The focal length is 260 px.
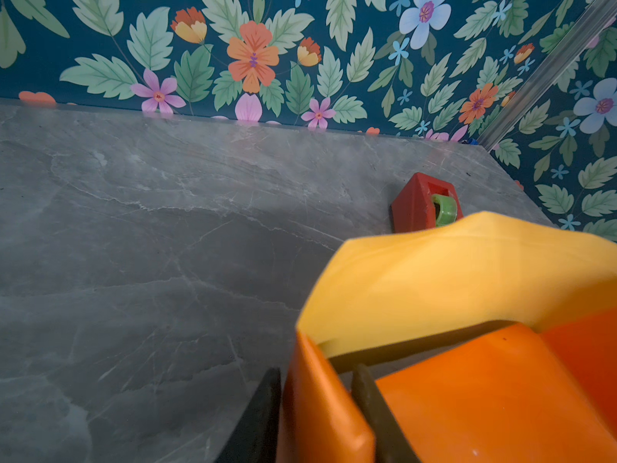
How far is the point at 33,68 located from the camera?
31.0 cm

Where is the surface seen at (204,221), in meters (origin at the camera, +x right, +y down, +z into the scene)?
(-0.111, -0.010, 0.280)

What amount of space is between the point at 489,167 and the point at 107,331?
69.6 cm

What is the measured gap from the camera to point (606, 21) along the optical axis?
1.504 ft

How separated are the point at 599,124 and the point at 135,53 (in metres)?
0.786

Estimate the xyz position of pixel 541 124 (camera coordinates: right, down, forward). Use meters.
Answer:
(0.519, -0.223, 0.561)

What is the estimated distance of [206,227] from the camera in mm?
276

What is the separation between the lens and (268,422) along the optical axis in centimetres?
7.4

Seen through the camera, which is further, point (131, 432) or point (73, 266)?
point (73, 266)

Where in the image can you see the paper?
(483, 385)

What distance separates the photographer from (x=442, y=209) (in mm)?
289

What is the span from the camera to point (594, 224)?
19.47 inches

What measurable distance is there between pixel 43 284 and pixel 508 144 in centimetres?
84.5

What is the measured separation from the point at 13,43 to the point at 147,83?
0.120 m

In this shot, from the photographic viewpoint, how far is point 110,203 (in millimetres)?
263

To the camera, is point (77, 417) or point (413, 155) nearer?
point (77, 417)

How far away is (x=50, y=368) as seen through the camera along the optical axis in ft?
0.593

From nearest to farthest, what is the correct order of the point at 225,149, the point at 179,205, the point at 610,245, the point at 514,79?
the point at 610,245 → the point at 179,205 → the point at 225,149 → the point at 514,79
